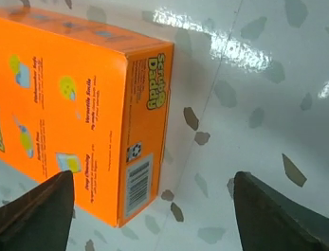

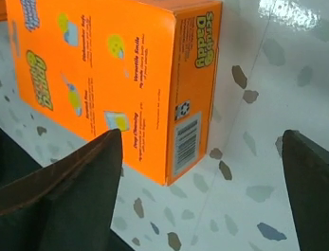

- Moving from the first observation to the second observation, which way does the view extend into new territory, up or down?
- Down.
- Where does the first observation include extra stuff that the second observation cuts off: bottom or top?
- Top.
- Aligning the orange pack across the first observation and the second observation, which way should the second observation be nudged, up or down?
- Down.
